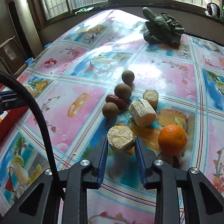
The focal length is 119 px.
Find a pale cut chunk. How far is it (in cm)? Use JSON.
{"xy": [120, 139], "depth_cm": 11.6}
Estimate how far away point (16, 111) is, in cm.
17.9
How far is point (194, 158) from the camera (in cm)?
11.4
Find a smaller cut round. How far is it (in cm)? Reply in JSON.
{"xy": [150, 95], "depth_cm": 16.4}
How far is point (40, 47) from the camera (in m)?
1.436
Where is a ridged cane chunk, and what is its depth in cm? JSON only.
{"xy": [142, 112], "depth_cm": 13.6}
